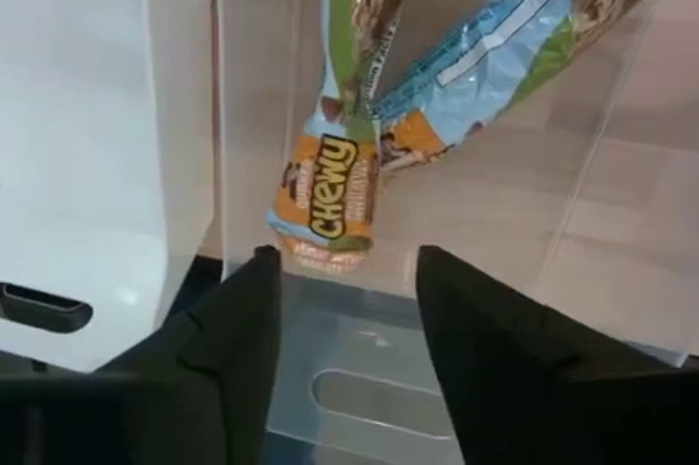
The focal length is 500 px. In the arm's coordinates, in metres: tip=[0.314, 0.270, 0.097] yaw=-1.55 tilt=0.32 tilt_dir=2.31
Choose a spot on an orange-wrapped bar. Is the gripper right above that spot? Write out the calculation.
Orange-wrapped bar: pixel (339, 167)
Spot straight below the gripper: (394, 133)
Offset right in the image ≈ -0.014 m
Offset up in the image ≈ -0.003 m
Image right, in the arm's axes = (cos(yaw), sin(yaw)) = (cos(-1.55), sin(-1.55)) = (0.021, -1.000)
Image up, in the arm's axes = (-sin(yaw), cos(yaw)) = (1.000, 0.021)
Move = offset right · image right + offset up · image up = -0.014 · (0.021, -1.000) + (-0.003) · (1.000, 0.021) = (-0.003, 0.014) m
Goal = tip + move = (0.314, 0.270) + (-0.003, 0.014) = (0.311, 0.284) m
Distance to move = √((-0.003)² + 0.014²) = 0.014 m
Lined up (within 0.02 m)? 0.014 < 0.02, so yes
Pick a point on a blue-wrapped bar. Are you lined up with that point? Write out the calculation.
Blue-wrapped bar: pixel (515, 31)
Spot straight below the gripper: (394, 133)
Offset right in the image ≈ 0.033 m
Offset up in the image ≈ 0.035 m
Image right, in the arm's axes = (cos(yaw), sin(yaw)) = (cos(-1.55), sin(-1.55)) = (0.021, -1.000)
Image up, in the arm's axes = (-sin(yaw), cos(yaw)) = (1.000, 0.021)
Move = offset right · image right + offset up · image up = 0.033 · (0.021, -1.000) + 0.035 · (1.000, 0.021) = (0.036, -0.032) m
Goal = tip + move = (0.314, 0.270) + (0.036, -0.032) = (0.350, 0.238) m
Distance to move = √(0.036² + (-0.032)²) = 0.048 m
Lined up (within 0.02 m)? 0.048 ≥ 0.02, so no
